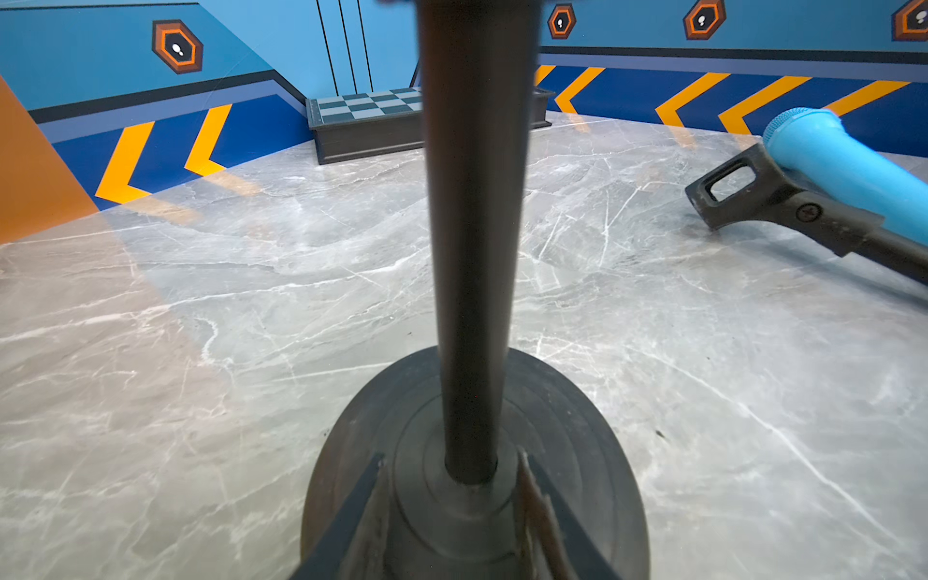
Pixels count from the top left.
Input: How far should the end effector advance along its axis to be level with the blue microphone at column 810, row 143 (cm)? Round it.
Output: 24 cm.
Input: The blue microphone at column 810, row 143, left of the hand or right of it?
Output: Right.
